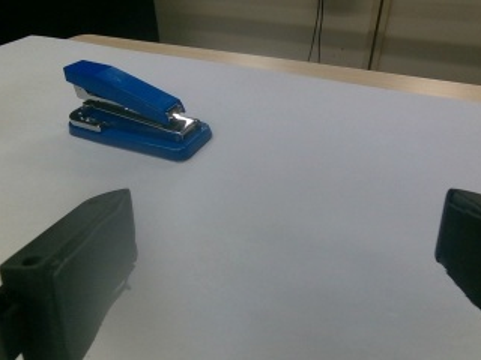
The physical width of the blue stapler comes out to 5.7 centimetres.
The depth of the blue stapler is 27.8 centimetres.
